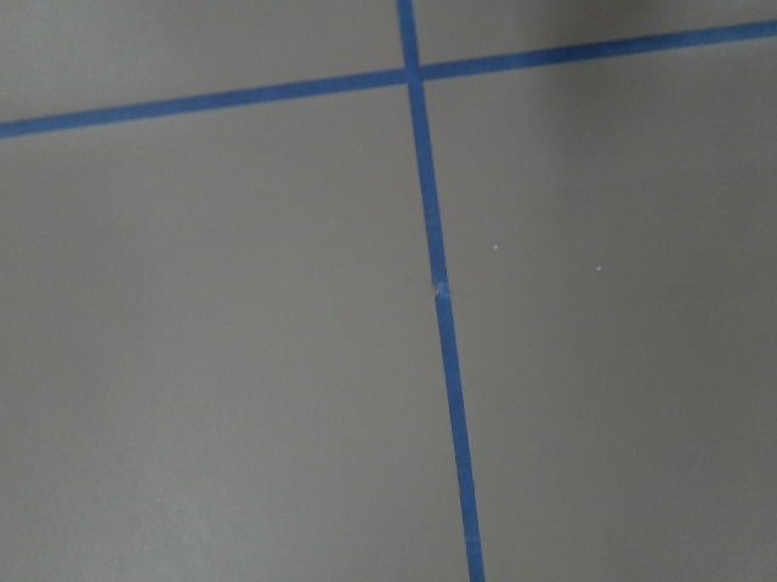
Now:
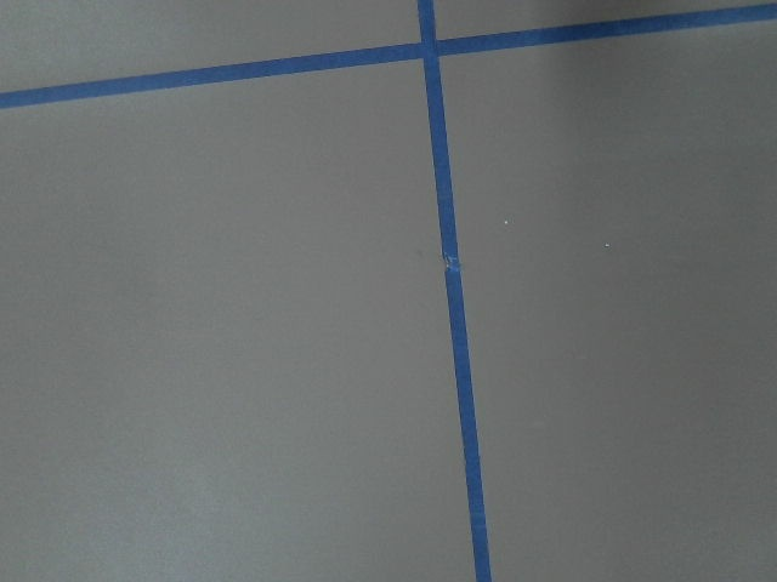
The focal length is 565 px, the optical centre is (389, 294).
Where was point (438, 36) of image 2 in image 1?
[422, 61]
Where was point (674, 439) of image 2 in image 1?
[666, 459]
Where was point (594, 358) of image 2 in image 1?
[585, 381]
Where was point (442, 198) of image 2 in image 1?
[430, 224]
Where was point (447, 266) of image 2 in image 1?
[437, 292]
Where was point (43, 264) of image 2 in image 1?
[26, 301]
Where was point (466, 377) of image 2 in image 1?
[459, 403]
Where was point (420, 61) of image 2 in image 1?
[404, 86]
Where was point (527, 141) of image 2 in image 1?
[514, 165]
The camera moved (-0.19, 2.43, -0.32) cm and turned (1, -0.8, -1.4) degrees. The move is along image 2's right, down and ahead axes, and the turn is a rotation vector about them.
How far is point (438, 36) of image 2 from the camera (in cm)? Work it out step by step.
In image 1: (422, 61)
Lens distortion: small
Without the rotation = (422, 61) rotated by (-1, 0.8, 1.4) degrees = (435, 73)
Shift in y = 73 - 36 = 37 px
Pixels from centre = 73 - 294 = -221 px
Depth = (focal length * move down - pixels from centre * move ahead) / shift = (565 * 2.43 - (-221) * (-0.32)) / 37 = (1372.95 - 70.72) / 37 = 1302.23 / 37 = 35.2 cm
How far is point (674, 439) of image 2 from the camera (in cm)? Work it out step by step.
In image 1: (666, 459)
Lens distortion: small
Without the rotation = (666, 459) rotated by (-1, 0.8, 1.4) degrees = (673, 478)
Shift in y = 478 - 439 = 39 px
Pixels from centre = 478 - 294 = 184 px
Depth = (focal length * move down - pixels from centre * move ahead) / shift = (565 * 2.43 - 184 * (-0.32)) / 39 = (1372.95 - (-58.88)) / 39 = 1431.83 / 39 = 36.7 cm
